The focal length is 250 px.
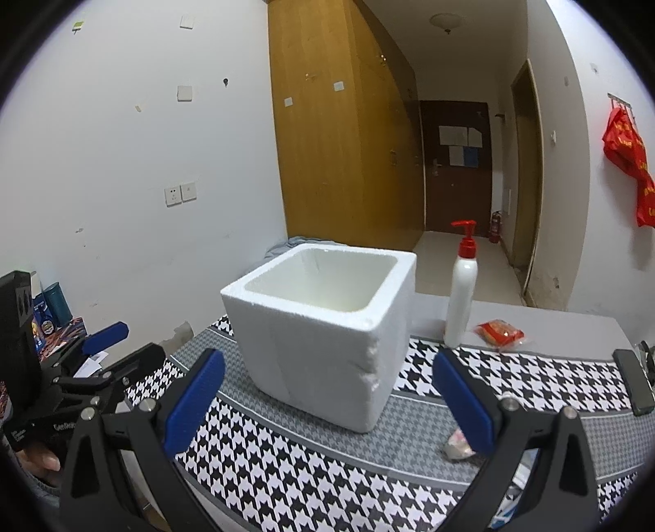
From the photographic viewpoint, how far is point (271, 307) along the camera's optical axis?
222 millimetres

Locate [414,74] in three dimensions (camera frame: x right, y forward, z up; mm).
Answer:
(1275, 2600, 3002)

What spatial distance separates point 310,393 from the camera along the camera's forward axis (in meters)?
0.254

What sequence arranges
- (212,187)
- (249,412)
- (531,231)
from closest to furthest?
(249,412), (212,187), (531,231)

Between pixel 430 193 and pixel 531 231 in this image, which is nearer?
pixel 531 231

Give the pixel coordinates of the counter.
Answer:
(552, 323)

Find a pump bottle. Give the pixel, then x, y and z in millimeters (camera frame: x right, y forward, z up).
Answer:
(462, 295), at (192, 321, -24)

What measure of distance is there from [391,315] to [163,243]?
110.1cm

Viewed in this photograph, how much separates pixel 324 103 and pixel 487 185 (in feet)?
9.346

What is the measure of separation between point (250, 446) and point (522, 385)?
0.375 metres

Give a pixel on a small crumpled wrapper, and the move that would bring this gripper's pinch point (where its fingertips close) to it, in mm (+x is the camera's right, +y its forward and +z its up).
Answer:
[458,443], offset (133, 62, -134)

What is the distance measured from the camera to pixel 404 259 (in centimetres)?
29.5

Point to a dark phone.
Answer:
(632,380)

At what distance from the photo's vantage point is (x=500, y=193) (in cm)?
281.0

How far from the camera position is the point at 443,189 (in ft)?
10.640

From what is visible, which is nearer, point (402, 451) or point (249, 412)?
point (402, 451)

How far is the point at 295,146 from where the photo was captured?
4.684ft

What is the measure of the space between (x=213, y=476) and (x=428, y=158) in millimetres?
3893

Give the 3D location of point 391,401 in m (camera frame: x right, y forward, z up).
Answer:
(0.083, 0.289, -0.159)

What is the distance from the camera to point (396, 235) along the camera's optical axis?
2.135m

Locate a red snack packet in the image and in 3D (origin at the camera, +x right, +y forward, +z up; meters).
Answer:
(499, 332), at (0.284, 0.340, -0.089)

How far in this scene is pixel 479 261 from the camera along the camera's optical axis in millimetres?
2441
